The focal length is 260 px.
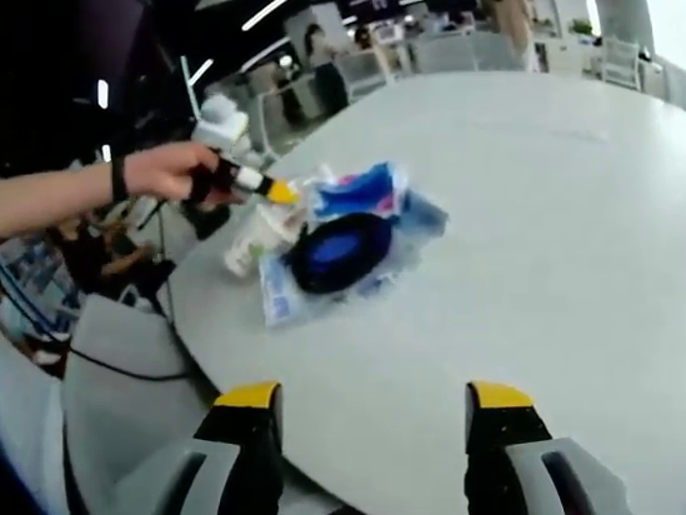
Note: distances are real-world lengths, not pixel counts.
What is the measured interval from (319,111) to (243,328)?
393.6cm

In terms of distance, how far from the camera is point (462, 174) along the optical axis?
1.040 feet

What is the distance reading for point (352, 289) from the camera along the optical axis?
9.84 inches

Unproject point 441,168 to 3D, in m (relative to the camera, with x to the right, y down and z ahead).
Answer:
(0.139, -0.129, 0.346)

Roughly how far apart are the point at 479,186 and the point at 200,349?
16.09 inches

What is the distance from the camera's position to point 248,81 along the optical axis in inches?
146.09

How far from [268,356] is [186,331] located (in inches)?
7.10

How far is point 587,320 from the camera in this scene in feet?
0.445

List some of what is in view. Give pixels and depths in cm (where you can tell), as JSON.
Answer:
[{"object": "packet", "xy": [365, 193], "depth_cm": 32.4}, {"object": "bowl", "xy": [340, 251], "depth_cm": 28.6}, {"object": "bottle", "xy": [256, 233], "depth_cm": 31.0}, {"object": "person", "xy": [502, 5]}]

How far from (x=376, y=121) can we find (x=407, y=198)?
1.311ft

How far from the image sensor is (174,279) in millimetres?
469

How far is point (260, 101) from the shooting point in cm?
125.1

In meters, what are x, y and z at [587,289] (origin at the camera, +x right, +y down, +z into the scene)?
(0.204, 0.025, 0.150)

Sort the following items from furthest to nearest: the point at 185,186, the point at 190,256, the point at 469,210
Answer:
the point at 190,256, the point at 185,186, the point at 469,210

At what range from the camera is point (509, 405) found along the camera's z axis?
0.230 feet

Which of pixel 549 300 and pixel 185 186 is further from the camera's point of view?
pixel 185 186

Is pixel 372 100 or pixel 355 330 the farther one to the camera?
pixel 372 100

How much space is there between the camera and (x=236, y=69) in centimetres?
356.8
